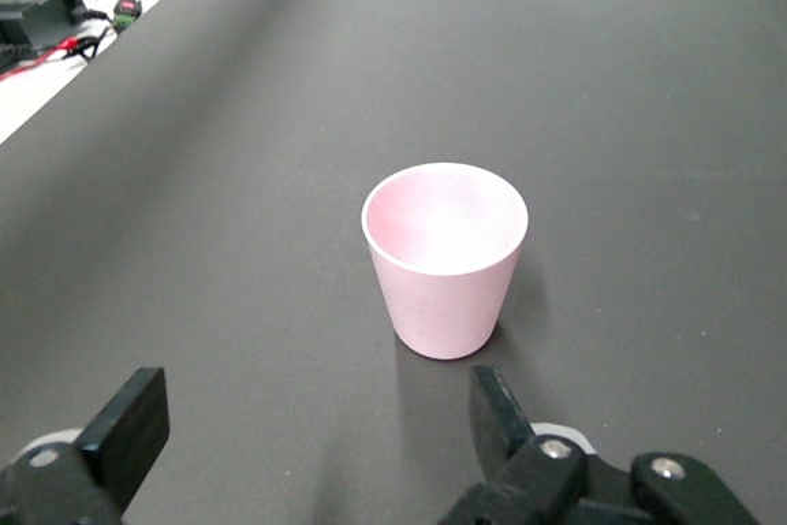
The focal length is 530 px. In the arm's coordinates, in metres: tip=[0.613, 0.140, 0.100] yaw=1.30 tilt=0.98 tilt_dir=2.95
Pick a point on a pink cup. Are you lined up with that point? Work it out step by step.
Pink cup: pixel (446, 224)
Spot straight below the gripper: (361, 523)
Error right in the picture ≈ 0.057 m
Error up in the picture ≈ 0.129 m
Picture right, in the arm's axes = (cos(yaw), sin(yaw)) = (cos(1.30), sin(1.30)) = (0.267, 0.964)
Picture up, in the arm's axes = (-sin(yaw), cos(yaw)) = (-0.964, 0.267)
Move = error right × picture right + error up × picture up = 0.057 × (0.267, 0.964) + 0.129 × (-0.964, 0.267) = (-0.109, 0.089) m
Goal = tip + move = (0.613, 0.140) + (-0.109, 0.089) = (0.504, 0.229) m
Length of the move = √((-0.109)² + 0.089²) = 0.141 m
Lined up (within 0.02 m)? 0.141 ≥ 0.02, so no
